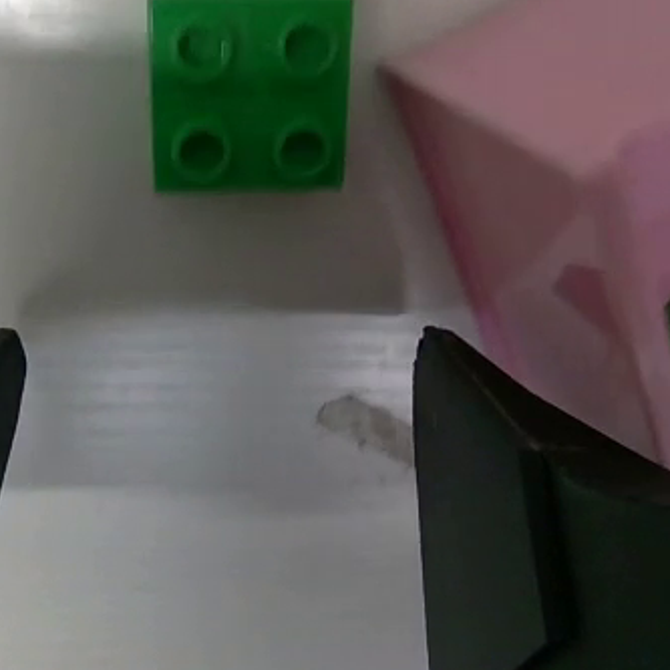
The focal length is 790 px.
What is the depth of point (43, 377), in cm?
16.0
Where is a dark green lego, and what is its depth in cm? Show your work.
Pixel: (250, 67)
Edges: (151, 90), (347, 90)
Span in the image = 347 - 151 = 196 px
Actual span ~ 3.0 cm
Distance from the camera = focal length * actual span / span in the image = 790 * 3.0 / 196 = 12.1 cm
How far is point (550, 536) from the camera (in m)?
0.078
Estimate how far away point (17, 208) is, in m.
0.146
